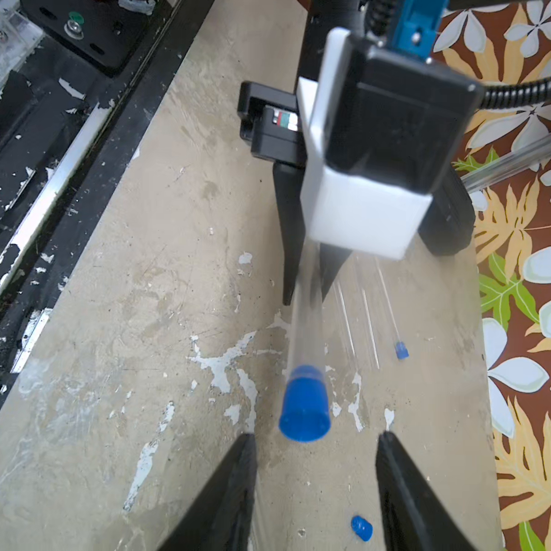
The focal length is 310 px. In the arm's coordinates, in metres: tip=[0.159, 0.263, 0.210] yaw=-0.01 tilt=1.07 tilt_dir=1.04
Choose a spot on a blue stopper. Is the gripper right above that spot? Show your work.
Blue stopper: at (304, 429)
Spot straight below the gripper: (310, 449)
Error right in the image ≈ -0.003 m
Error up in the image ≈ 0.006 m
Image right, in the arm's axes = (cos(yaw), sin(yaw)) = (cos(-0.01), sin(-0.01)) = (1.000, -0.010)
Image up, in the arm's axes = (-sin(yaw), cos(yaw)) = (0.010, 1.000)
Move = error right × image right + error up × image up = -0.003 × (1.000, -0.010) + 0.006 × (0.010, 1.000) = (-0.003, 0.006) m
New position = tip + move = (0.159, 0.263) + (-0.003, 0.006) = (0.156, 0.269) m
Distance to move = √((-0.003)² + 0.006²) = 0.007 m
Lined up (within 0.02 m)? 0.007 < 0.02, so yes
